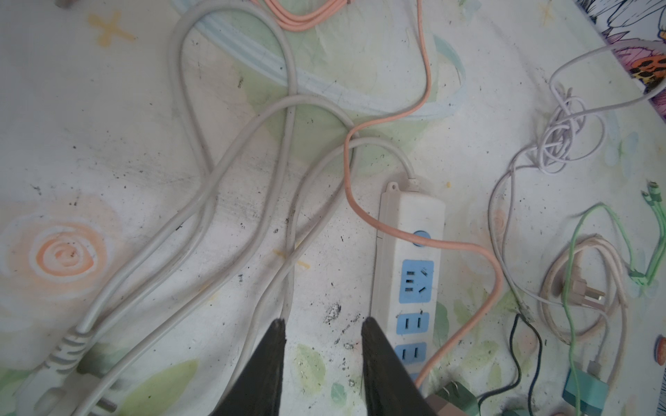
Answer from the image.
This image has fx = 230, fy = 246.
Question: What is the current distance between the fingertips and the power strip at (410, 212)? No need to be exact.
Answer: The fingertips are 13 cm from the power strip at (410, 212).

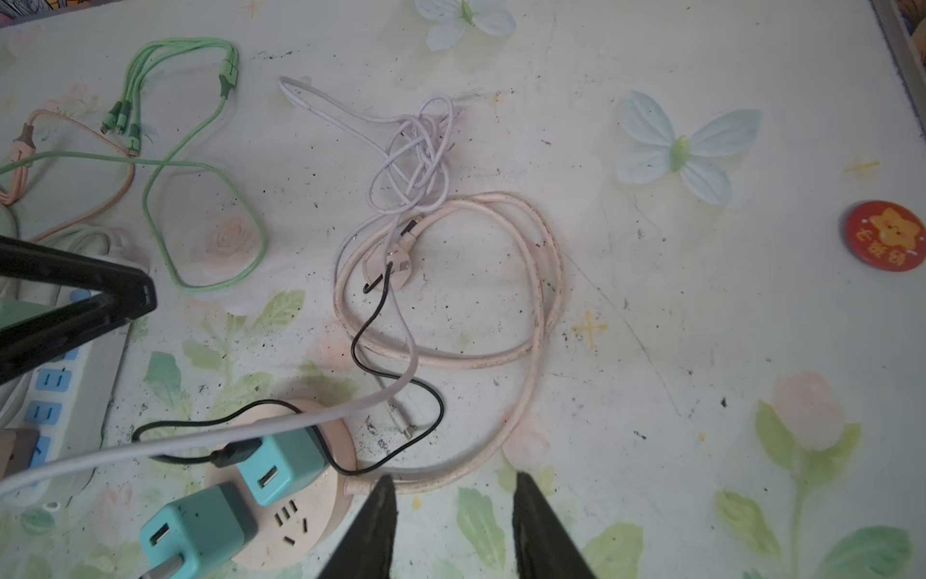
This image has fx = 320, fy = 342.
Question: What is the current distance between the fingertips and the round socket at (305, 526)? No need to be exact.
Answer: The fingertips are 18 cm from the round socket at (305, 526).

